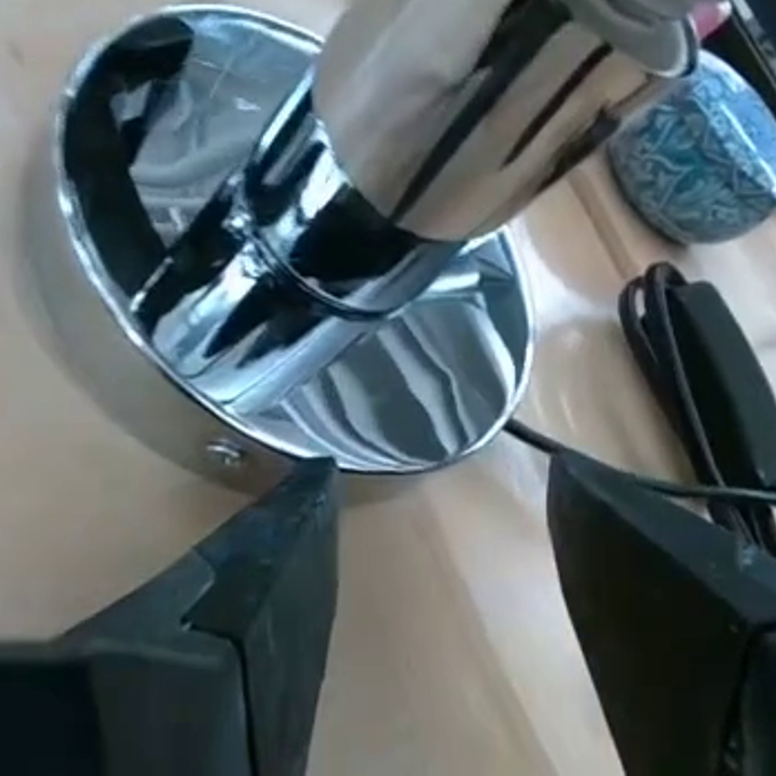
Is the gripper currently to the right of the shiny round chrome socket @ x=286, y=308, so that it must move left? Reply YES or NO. YES
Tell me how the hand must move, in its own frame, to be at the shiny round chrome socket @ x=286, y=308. left: 1.0 inches / up: 1.1 inches / forward: 0.4 inches
